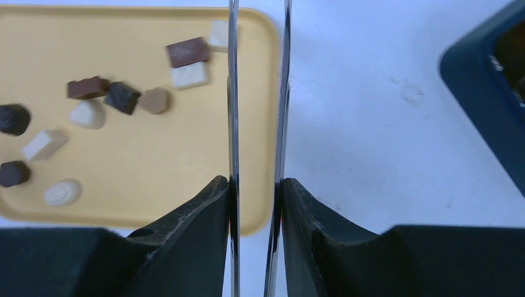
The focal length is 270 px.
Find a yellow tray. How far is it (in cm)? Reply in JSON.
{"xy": [143, 162], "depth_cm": 28.0}
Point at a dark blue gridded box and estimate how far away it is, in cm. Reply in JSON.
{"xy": [481, 67], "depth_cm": 20.0}
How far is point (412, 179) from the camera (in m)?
0.267
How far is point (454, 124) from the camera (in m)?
0.257
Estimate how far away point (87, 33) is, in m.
0.267
